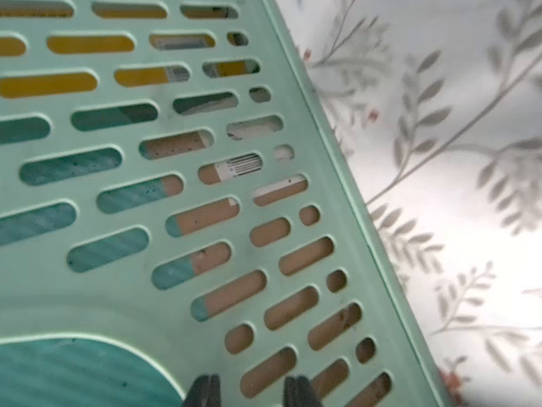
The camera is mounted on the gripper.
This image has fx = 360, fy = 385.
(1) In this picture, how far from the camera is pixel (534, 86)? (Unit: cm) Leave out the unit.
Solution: 9.8
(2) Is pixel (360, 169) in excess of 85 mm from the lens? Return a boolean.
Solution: True
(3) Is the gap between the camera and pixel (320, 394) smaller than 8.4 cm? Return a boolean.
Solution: False
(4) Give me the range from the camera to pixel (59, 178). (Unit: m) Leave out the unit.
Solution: 0.100
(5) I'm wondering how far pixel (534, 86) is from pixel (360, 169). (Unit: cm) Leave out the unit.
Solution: 6.2
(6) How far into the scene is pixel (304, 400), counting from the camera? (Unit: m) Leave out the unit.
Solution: 0.083
